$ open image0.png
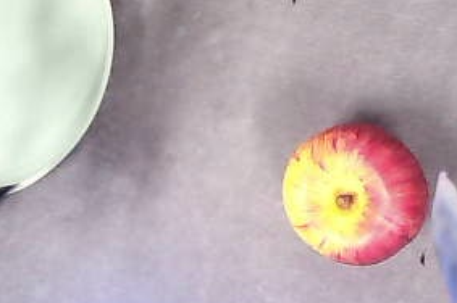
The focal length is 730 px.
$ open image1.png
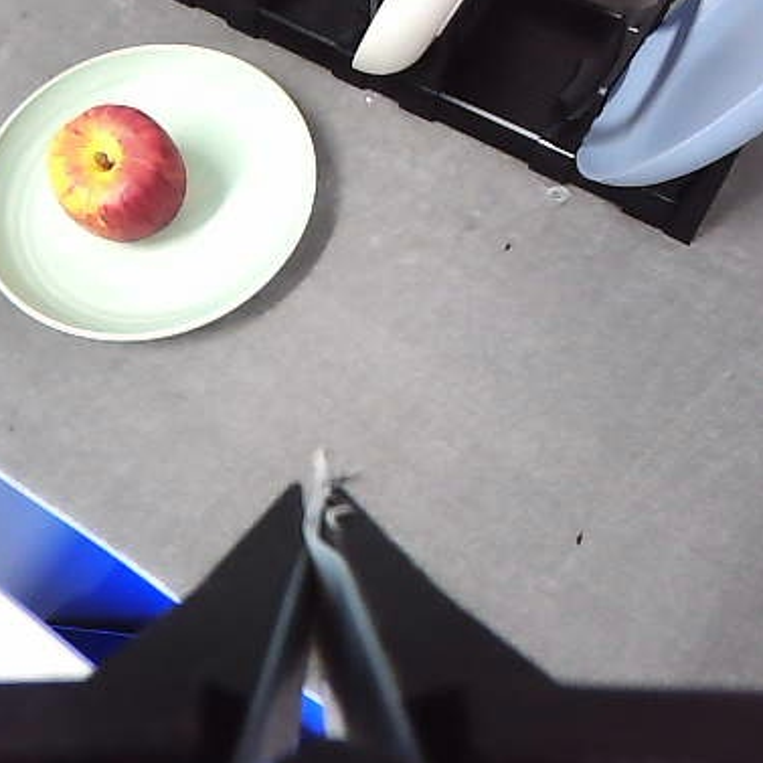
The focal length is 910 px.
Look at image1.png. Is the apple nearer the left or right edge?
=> left
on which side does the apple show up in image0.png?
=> right
